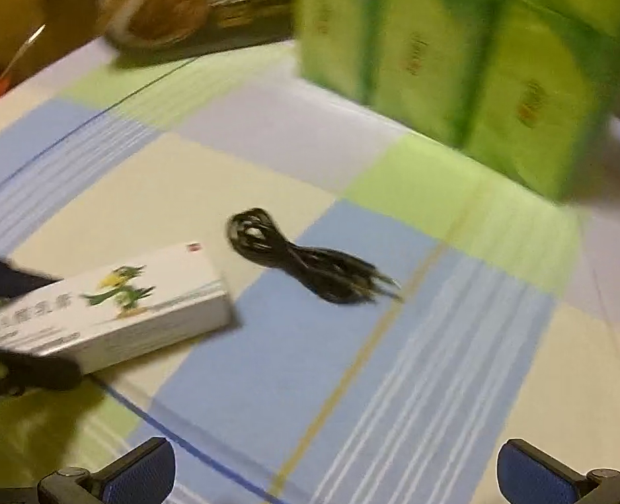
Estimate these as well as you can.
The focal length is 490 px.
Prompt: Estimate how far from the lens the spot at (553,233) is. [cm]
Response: approximately 29.4 cm

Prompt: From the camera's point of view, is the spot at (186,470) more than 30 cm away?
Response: no

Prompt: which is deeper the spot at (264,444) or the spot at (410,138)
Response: the spot at (410,138)

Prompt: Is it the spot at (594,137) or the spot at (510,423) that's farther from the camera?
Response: the spot at (594,137)

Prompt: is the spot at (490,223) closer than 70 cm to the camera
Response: yes

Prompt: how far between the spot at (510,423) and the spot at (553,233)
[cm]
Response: approximately 14.4 cm

